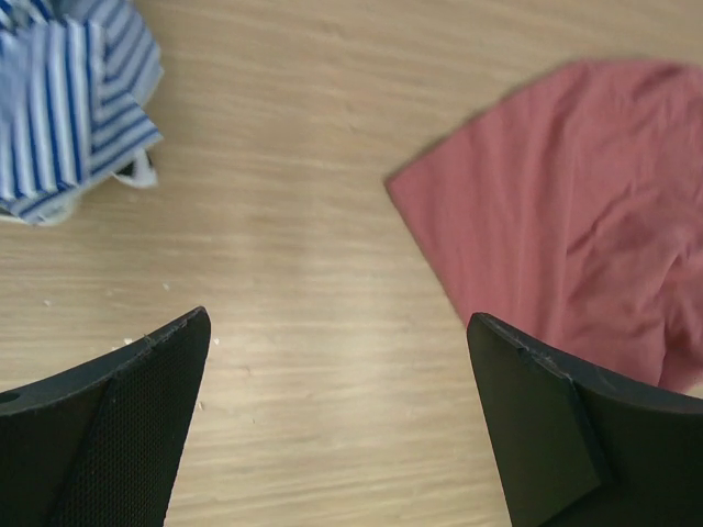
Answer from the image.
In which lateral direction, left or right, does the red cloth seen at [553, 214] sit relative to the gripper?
right

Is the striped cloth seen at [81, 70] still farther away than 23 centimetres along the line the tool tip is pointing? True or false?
false

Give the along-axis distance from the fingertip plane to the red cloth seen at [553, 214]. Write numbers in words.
twenty-six centimetres

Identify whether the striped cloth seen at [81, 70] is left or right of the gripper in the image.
left

